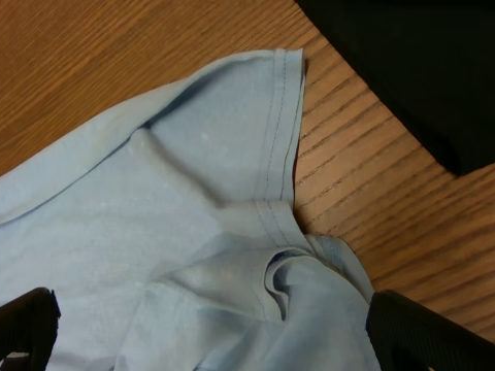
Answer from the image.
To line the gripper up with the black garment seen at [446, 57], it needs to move 4 inches to the right.
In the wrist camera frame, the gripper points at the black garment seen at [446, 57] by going up.
